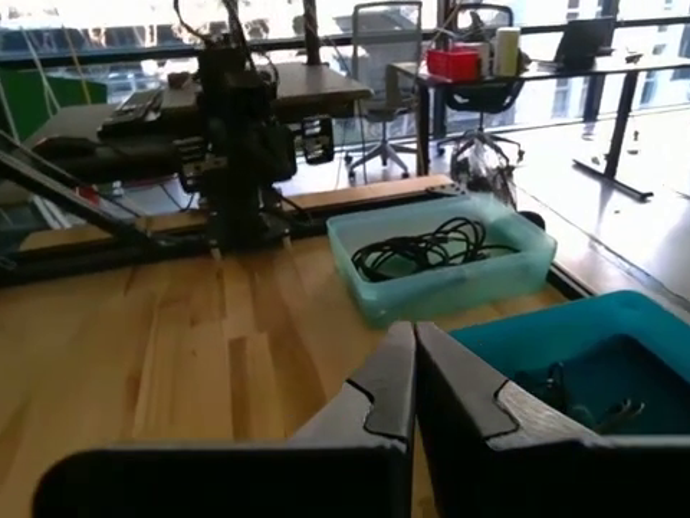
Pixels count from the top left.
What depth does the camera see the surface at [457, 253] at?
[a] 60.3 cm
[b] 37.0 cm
[a]
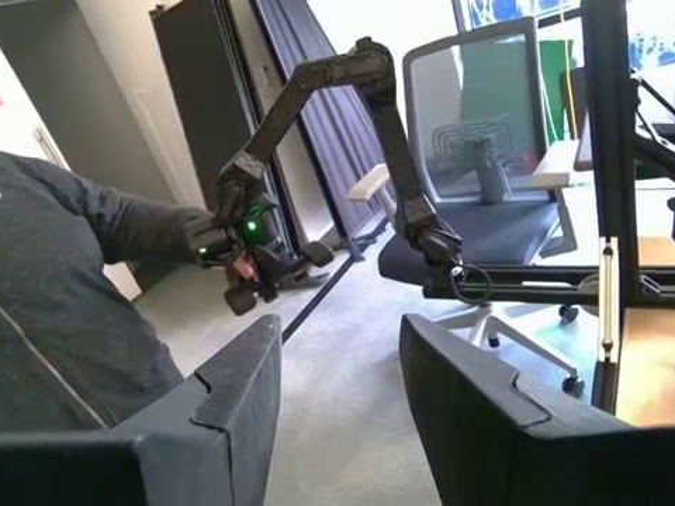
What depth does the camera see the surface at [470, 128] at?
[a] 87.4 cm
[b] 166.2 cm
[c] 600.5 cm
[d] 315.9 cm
[b]
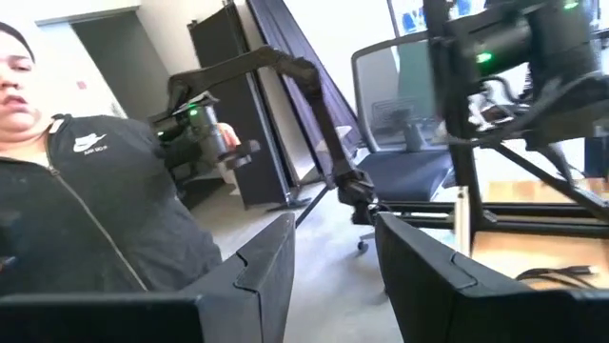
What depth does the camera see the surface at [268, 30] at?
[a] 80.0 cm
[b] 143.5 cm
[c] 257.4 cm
[c]
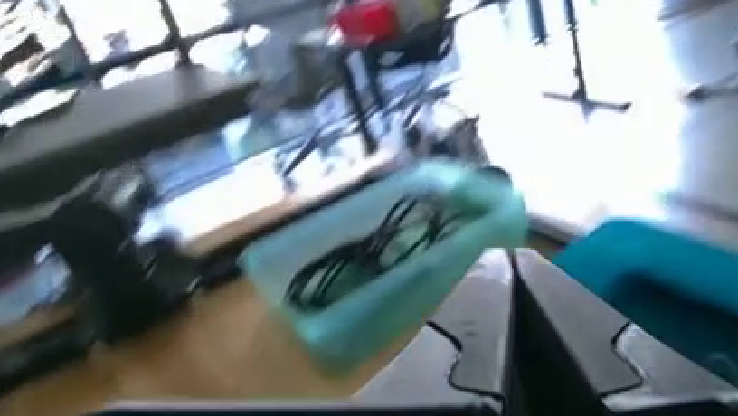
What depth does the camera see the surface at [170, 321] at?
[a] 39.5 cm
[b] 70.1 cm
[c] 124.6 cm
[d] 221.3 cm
[b]
